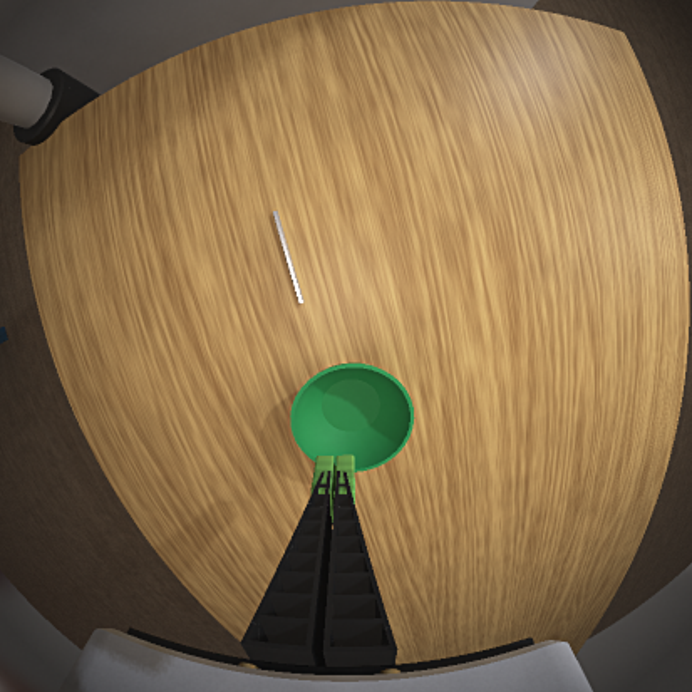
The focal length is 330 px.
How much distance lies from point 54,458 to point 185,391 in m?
1.720

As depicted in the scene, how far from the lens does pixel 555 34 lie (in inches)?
7.39

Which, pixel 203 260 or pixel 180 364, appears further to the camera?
pixel 180 364

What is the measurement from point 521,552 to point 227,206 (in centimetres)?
52.6

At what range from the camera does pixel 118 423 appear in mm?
282

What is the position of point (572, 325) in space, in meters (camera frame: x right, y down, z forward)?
(0.218, -0.016, 0.269)

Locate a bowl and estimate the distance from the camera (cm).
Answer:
(352, 414), 27.9 cm

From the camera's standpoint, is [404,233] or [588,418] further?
[588,418]

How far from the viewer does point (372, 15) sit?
191 millimetres

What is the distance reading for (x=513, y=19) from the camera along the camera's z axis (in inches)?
7.33

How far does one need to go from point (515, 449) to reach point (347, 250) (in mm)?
256

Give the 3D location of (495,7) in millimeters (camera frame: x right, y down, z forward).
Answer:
(150, -336, 183)

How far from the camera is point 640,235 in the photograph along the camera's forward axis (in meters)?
0.247

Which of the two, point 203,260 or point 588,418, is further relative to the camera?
point 588,418

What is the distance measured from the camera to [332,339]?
26.5 cm

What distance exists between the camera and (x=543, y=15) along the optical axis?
181mm

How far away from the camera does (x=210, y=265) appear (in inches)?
9.73

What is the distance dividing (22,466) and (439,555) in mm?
2242
